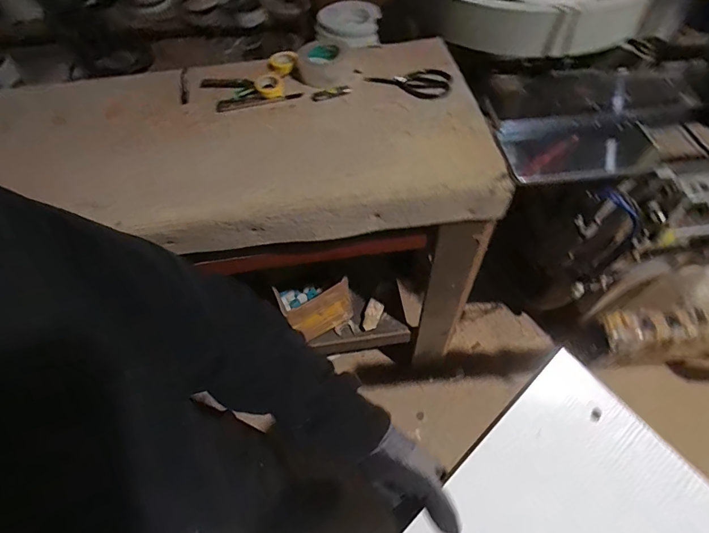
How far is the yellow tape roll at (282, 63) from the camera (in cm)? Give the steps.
Edges: (267, 63), (295, 63)
Real span ≈ 6.8 cm
Apparent span = 295 - 267 = 28 px
Focal length ≈ 410 px
Distance from the camera = focal length · real span / apparent span = 410 · 6.8 / 28 = 99.6 cm
